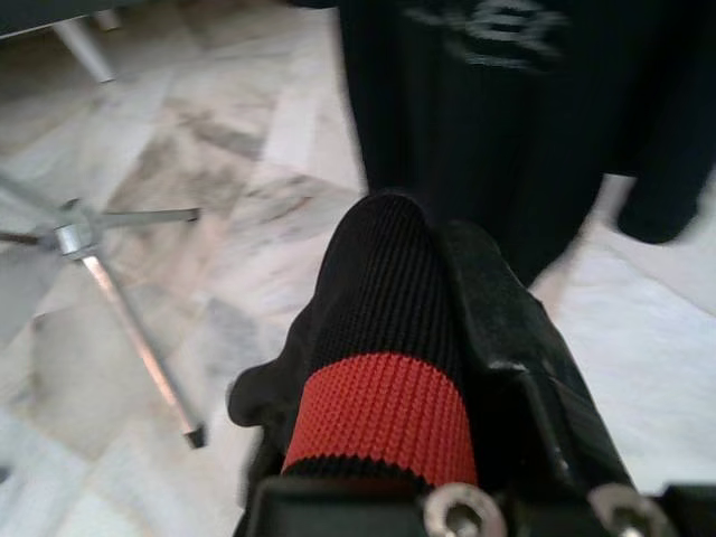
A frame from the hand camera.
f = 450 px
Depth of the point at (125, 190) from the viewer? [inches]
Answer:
Maybe 39.9 inches.
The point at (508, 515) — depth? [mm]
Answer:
It's 58 millimeters away.
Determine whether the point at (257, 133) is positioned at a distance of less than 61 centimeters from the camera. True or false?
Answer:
false
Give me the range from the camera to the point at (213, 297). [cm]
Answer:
The depth is 86.2 centimeters.
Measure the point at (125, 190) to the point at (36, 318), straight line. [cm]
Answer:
About 31.9 centimeters, straight-line.
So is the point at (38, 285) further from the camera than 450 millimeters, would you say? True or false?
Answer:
true
